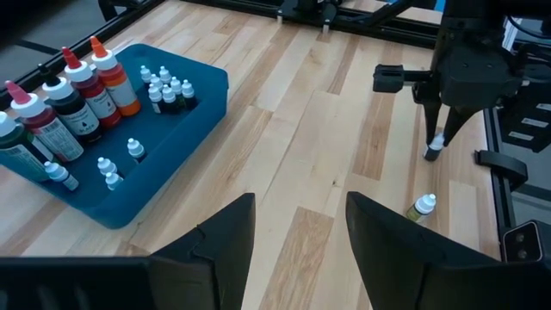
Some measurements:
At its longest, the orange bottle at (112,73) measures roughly 116 millimetres.
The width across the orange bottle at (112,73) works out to 32 millimetres.
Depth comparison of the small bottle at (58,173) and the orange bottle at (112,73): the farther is the orange bottle.
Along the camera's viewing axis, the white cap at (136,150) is 351 millimetres out.
